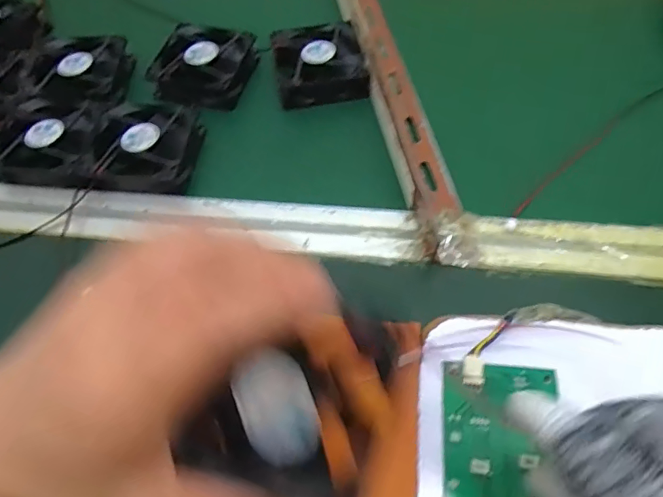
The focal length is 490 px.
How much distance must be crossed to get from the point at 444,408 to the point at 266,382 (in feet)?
0.469

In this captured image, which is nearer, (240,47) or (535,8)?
(240,47)

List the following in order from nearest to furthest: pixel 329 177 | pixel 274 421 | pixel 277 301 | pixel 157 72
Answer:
pixel 277 301 < pixel 274 421 < pixel 157 72 < pixel 329 177

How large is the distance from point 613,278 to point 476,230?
98 millimetres

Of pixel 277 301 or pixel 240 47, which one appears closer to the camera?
pixel 277 301

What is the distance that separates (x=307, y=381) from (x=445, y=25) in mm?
481

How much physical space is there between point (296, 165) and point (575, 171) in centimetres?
30.3

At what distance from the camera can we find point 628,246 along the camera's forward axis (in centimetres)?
35.3

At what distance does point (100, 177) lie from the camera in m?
0.386

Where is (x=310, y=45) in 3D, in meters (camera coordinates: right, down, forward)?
(-0.019, -0.182, 0.447)

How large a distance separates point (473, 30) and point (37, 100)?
437 millimetres

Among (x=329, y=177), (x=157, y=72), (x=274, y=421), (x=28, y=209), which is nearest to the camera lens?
(x=274, y=421)

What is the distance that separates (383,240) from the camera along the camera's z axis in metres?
0.363

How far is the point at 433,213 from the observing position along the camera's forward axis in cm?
36.9

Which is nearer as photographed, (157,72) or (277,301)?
(277,301)

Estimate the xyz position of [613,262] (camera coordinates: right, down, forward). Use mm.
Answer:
(199, 10, 347)

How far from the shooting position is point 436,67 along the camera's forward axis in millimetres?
542

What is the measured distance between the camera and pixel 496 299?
345mm

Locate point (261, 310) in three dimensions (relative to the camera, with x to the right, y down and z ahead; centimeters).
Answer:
(-2.1, 1.9, 14.9)

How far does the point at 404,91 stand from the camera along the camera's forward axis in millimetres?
447

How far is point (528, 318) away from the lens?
0.991ft

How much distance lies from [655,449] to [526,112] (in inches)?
18.12

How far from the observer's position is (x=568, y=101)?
1.756 feet
